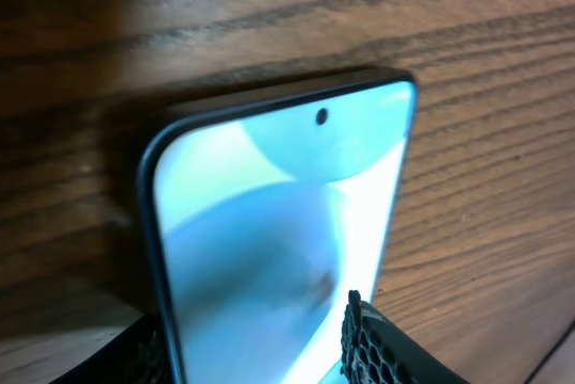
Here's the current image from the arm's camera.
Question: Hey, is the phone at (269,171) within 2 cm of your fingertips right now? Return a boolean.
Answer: false

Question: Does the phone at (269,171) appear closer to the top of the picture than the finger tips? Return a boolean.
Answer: true

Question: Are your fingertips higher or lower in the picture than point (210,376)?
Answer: higher

